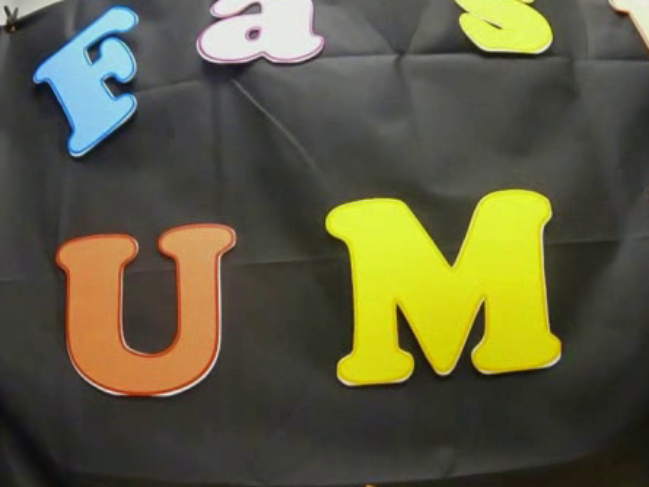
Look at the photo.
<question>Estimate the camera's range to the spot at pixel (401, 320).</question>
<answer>About 59.7 centimetres.</answer>
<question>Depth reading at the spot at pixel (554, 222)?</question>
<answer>It's about 61.8 centimetres away.</answer>
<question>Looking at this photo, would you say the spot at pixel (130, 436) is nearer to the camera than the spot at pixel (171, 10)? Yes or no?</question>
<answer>yes</answer>
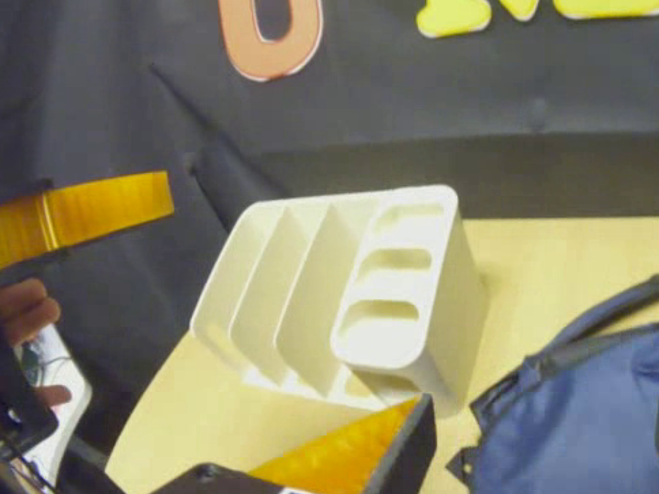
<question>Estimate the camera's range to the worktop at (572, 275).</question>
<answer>About 57.4 centimetres.</answer>
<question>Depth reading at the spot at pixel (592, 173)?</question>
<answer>It's about 58.6 centimetres away.</answer>
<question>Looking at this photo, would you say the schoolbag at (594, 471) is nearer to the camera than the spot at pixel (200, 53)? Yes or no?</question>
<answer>yes</answer>
